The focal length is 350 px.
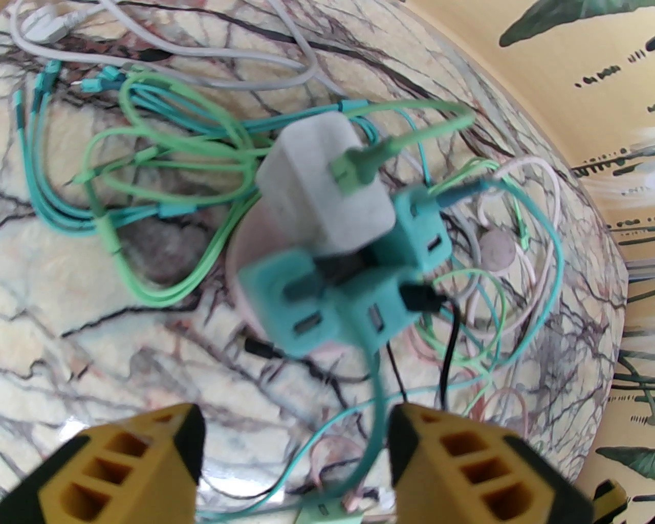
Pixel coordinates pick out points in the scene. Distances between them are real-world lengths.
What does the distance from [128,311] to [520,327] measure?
34.0 cm

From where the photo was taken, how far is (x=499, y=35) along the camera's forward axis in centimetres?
26.8

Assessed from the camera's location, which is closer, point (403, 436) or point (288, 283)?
point (403, 436)

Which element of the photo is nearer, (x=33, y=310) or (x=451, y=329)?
(x=33, y=310)

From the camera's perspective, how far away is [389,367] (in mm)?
226

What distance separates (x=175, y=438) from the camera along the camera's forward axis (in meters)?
0.069

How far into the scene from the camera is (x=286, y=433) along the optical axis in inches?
7.78

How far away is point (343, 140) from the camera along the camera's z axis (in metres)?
0.130

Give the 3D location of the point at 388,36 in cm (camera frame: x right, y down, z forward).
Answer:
(8.3, -19.9, 25.8)

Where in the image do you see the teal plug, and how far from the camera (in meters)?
(302, 302), 0.129 meters

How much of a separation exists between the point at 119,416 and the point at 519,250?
0.362 m

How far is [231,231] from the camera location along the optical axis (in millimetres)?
195

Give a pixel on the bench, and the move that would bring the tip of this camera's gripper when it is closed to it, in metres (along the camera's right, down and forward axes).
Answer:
(77, 332), offset (-0.122, 0.001, 0.070)

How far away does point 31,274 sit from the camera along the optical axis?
15.4 cm

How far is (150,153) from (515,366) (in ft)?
1.199

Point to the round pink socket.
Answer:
(236, 249)

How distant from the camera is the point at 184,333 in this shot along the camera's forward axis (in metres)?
0.184

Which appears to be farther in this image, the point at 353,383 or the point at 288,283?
the point at 353,383

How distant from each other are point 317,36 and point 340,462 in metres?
0.324

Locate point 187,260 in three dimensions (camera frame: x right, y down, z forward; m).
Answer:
(-0.063, 0.005, 0.188)
